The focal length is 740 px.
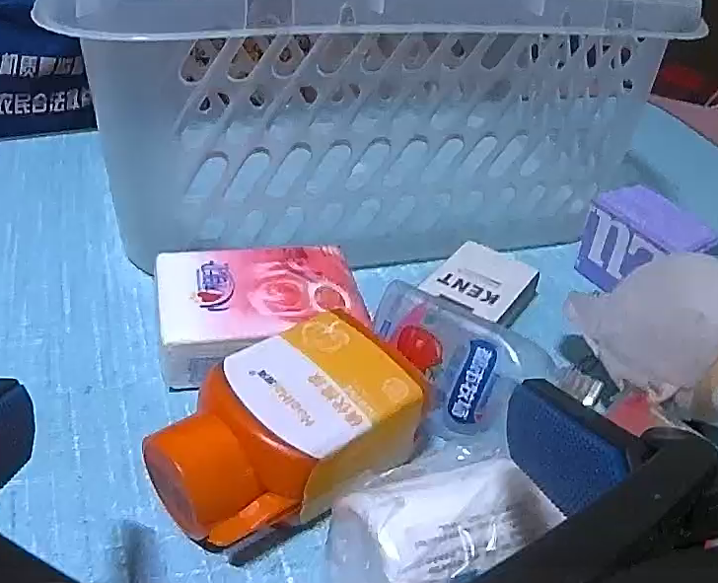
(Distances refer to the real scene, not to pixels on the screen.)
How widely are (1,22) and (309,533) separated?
88.3 cm

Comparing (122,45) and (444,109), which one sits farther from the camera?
(444,109)

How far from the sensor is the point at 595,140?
32.7 cm

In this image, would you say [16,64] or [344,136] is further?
[16,64]

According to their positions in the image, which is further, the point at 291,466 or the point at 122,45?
the point at 122,45

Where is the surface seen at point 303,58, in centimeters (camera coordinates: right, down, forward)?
(-1.9, -8.2, 25.0)

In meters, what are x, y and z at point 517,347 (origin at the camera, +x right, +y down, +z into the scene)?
(0.053, 0.019, 0.241)

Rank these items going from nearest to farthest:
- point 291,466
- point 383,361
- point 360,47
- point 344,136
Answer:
1. point 291,466
2. point 383,361
3. point 360,47
4. point 344,136

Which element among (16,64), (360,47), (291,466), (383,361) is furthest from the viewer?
(16,64)

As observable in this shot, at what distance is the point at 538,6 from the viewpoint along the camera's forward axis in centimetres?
25.9

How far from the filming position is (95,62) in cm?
24.3

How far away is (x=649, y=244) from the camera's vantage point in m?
0.304

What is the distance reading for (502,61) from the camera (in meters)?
0.278

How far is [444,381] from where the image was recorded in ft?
0.802

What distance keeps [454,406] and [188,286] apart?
104mm

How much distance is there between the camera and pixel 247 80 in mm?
252

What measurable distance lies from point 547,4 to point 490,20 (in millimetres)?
26

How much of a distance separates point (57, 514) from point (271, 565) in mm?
69

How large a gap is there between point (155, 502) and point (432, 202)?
174mm

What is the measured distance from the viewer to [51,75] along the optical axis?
905mm

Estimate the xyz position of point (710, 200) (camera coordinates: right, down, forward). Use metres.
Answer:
(0.221, -0.051, 0.420)

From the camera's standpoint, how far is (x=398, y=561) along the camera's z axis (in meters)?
0.166
